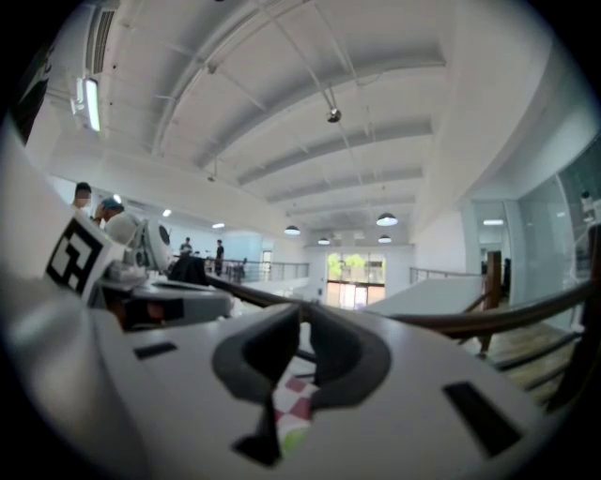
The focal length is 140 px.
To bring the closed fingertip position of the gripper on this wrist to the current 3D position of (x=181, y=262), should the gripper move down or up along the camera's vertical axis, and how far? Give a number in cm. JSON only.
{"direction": "down", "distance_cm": 12.5}

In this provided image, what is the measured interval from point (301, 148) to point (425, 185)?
3760 mm

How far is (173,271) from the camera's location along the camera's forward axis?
831 millimetres

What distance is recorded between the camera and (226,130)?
254.0 cm

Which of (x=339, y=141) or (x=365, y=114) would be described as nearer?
(x=365, y=114)

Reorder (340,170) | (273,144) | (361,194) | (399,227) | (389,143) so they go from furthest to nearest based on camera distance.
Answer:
(399,227), (361,194), (340,170), (273,144), (389,143)

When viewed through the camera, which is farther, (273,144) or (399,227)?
(399,227)

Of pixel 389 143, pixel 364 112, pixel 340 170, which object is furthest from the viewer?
pixel 340 170

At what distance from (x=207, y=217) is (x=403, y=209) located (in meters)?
7.699

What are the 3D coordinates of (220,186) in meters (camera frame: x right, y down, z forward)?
(-2.968, -1.826, 4.442)

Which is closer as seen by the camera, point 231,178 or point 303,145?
point 303,145

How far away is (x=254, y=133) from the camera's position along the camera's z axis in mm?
2474

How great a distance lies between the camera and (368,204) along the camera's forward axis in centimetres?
541.5

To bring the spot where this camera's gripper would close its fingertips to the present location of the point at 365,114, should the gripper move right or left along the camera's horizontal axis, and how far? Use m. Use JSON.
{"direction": "right", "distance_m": 1.240}

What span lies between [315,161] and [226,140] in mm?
2351

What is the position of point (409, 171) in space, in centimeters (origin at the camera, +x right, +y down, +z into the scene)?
(325.5, -203.9, 351.0)

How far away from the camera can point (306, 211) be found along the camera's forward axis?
6.669 meters

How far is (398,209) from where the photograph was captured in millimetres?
5448

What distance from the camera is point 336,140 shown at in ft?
9.822

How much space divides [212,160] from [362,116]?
12.654 ft

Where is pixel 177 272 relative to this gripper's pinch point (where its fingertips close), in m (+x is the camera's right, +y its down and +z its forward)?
(-0.881, 0.195, 0.683)

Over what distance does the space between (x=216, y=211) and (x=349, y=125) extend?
4.754 m

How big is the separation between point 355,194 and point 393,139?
9.034ft

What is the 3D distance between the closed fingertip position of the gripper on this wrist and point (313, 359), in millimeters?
586

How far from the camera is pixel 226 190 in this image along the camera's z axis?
15.313 feet

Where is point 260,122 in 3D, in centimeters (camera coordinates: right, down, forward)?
(-82.2, -219.4, 219.3)

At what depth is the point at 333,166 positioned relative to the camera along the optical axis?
3.885m
